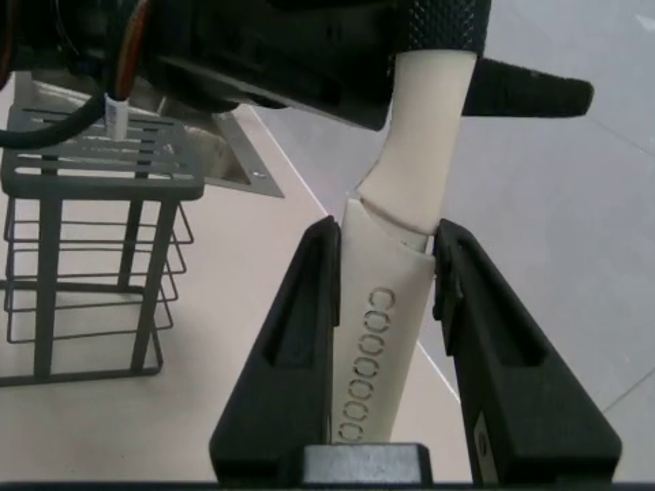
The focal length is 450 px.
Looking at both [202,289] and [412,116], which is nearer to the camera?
[412,116]

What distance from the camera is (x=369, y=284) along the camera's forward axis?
11.2 centimetres

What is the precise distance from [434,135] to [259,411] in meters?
0.067

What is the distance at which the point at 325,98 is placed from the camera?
151 millimetres

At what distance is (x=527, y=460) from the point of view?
0.060m

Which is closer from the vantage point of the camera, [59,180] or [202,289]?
[59,180]

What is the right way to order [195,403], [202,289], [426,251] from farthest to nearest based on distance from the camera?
[202,289]
[195,403]
[426,251]

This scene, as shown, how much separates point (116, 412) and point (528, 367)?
1.326 ft

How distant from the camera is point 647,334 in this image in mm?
439

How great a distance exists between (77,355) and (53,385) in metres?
0.033

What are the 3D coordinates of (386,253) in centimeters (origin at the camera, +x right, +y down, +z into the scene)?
(1.4, 0.2, 10.7)

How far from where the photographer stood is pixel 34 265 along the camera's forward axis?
0.484 metres

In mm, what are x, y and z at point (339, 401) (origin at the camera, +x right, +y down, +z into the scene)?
(3, 46, 131)

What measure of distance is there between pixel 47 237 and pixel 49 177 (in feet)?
0.142

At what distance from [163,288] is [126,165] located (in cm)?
22.8

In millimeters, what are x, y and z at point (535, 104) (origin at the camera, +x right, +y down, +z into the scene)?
(70, -48, 147)

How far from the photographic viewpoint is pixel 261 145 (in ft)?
3.067

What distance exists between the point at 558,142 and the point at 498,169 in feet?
0.293

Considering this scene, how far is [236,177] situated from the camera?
78.7 centimetres

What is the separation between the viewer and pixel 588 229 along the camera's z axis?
0.495m

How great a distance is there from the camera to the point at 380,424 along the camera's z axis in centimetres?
13.4

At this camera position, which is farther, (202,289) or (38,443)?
(202,289)

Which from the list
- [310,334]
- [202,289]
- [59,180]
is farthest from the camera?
[202,289]
